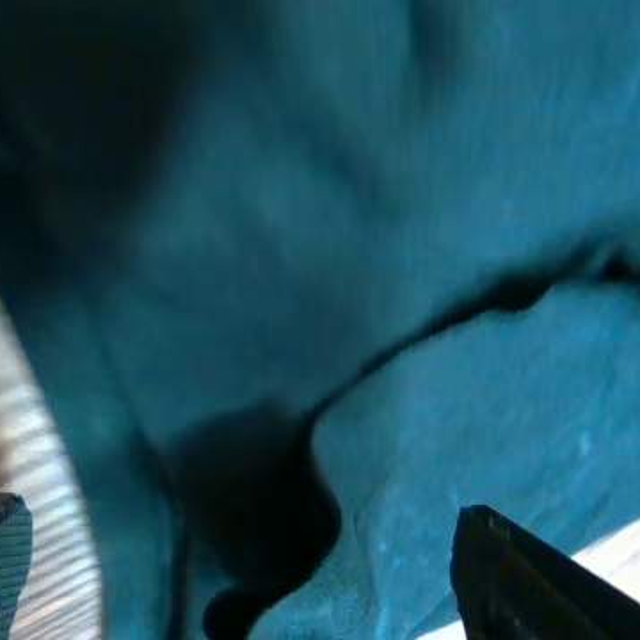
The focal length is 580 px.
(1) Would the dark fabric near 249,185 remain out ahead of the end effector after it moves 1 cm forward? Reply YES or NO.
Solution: YES
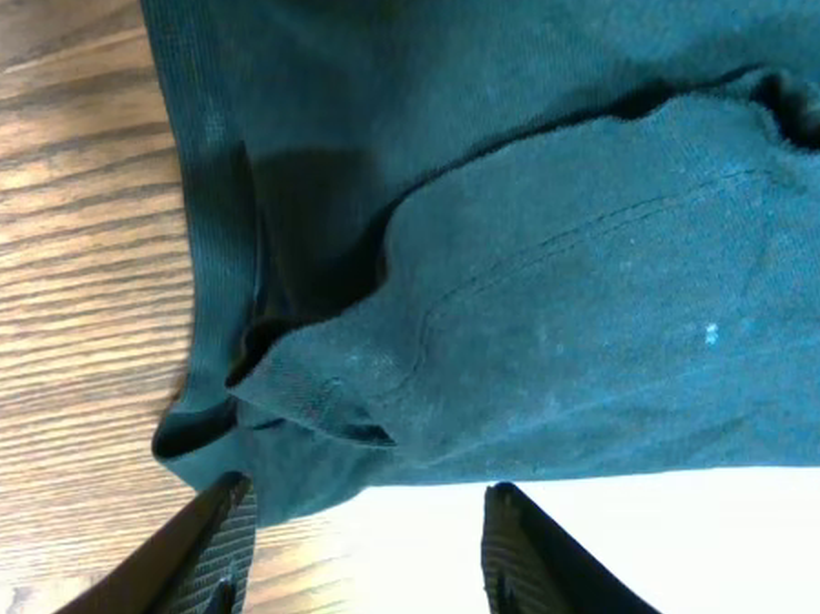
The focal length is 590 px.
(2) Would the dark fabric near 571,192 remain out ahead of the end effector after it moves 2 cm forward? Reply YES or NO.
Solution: YES
